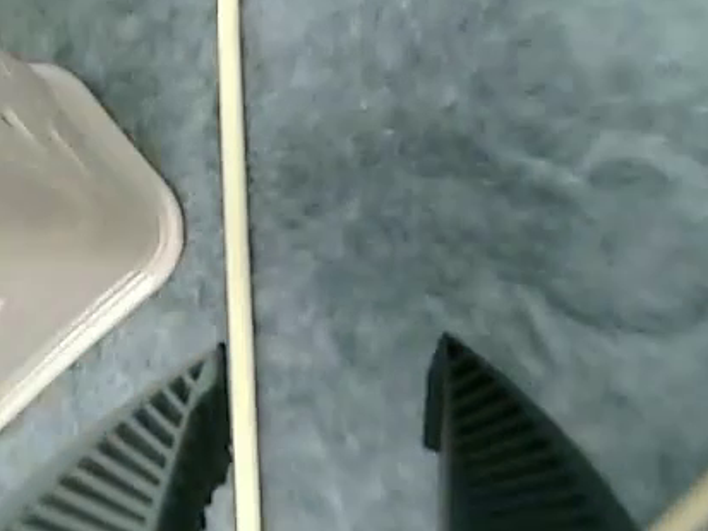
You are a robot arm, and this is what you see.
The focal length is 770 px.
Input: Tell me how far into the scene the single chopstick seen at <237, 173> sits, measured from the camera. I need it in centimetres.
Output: About 19.1 cm
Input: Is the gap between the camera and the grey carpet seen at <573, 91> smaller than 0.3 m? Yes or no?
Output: Yes
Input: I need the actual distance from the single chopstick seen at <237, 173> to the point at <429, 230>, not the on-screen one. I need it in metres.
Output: About 0.050 m
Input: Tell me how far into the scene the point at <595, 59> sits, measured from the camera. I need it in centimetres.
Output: About 17.8 cm
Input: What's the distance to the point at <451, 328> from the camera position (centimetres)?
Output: About 18.2 cm
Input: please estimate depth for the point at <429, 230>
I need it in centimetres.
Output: About 18.3 cm
